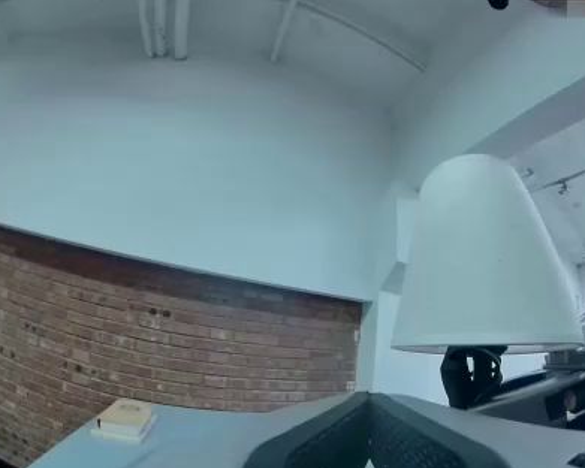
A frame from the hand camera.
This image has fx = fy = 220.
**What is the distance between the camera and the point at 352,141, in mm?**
1633

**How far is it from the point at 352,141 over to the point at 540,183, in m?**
2.34

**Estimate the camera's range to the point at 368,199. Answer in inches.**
58

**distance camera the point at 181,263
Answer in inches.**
42

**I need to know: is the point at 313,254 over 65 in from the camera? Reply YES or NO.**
NO

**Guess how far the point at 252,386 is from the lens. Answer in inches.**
40

